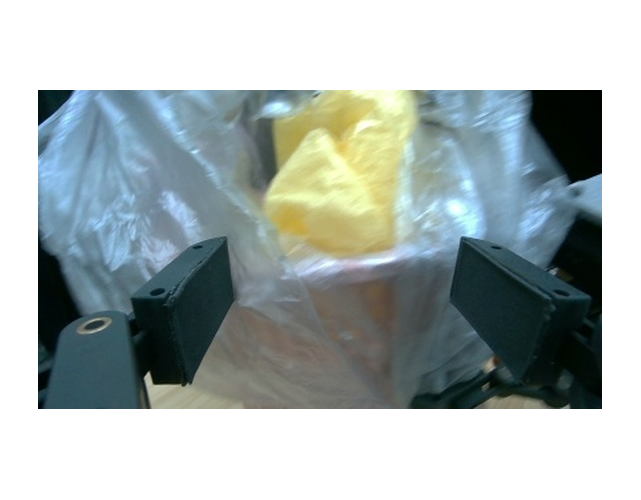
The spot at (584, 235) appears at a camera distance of 13.5 centimeters.
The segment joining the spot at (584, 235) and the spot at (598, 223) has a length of 0.9 centimeters.
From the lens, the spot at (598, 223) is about 13.5 centimeters away.
